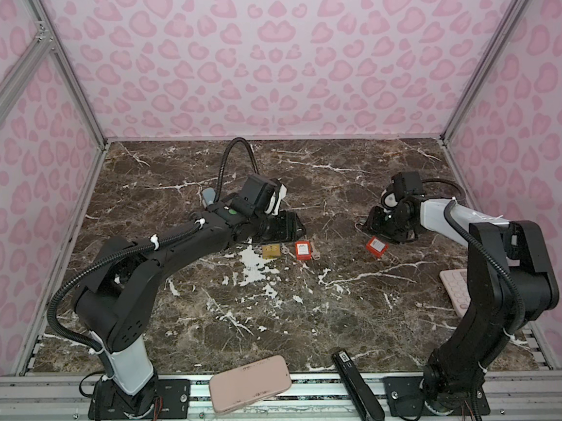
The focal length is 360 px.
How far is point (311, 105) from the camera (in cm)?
117.2
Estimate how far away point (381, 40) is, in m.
1.002
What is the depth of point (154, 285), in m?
0.475
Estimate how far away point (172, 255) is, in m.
0.518
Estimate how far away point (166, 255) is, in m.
0.510
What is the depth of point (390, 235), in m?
0.889
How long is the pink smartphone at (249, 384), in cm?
17.5
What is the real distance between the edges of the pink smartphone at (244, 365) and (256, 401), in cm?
6.8
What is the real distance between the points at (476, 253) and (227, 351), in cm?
55.6
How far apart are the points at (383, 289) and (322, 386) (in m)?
0.273
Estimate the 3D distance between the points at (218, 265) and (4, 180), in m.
0.537
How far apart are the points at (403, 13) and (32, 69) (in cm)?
92.5
